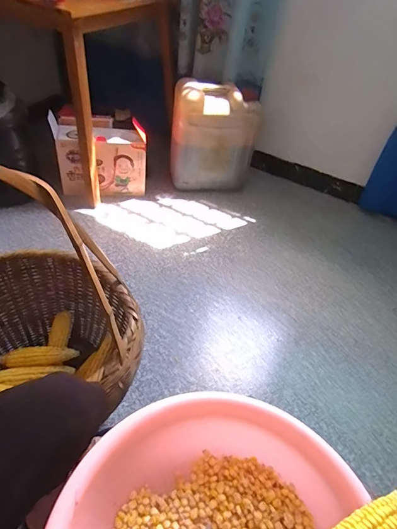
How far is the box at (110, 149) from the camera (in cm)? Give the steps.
Endpoints: (55, 153), (146, 153)
Actual size ≈ 35.7 cm
Size in pixels = 146 − 55 = 91 px
Focal length ≈ 370 px
Depth = focal length × actual size ÷ size in pixels = 370 × 35.7 ÷ 91 = 145.2 cm
